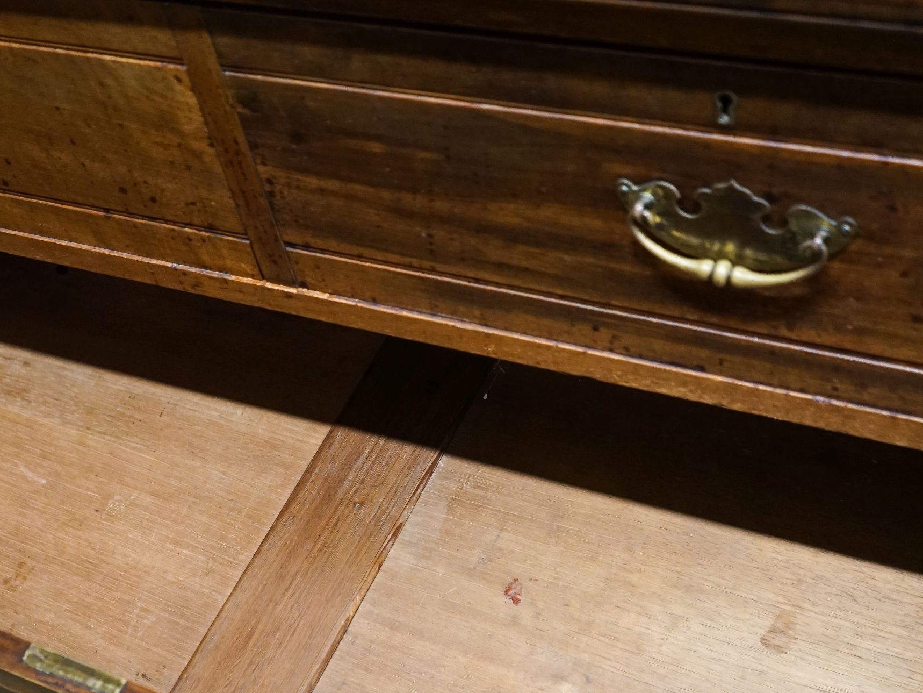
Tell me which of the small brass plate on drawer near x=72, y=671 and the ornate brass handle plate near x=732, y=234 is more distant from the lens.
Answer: Farther: the small brass plate on drawer
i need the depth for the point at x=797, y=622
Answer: Somewhere near 38.7 inches.
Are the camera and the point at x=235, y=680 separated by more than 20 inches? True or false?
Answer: true
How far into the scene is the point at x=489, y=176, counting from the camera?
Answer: Somewhere near 30.7 inches.
